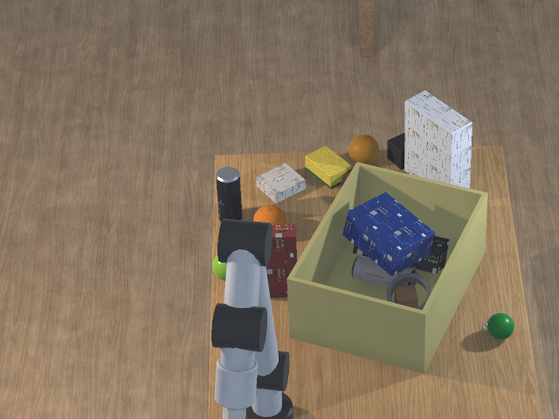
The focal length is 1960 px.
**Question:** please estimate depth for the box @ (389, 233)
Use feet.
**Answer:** Judging by eye, the box @ (389, 233) is 13.6 ft from the camera.

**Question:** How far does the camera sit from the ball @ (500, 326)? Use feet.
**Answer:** Relative to the camera, the ball @ (500, 326) sits at a depth of 13.3 ft.

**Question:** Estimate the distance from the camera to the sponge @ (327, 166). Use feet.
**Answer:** The range from the camera to the sponge @ (327, 166) is 14.7 ft.

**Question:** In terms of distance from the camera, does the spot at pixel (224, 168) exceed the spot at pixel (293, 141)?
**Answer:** No.

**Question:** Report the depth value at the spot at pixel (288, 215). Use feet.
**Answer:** The spot at pixel (288, 215) sits 14.5 ft from the camera.

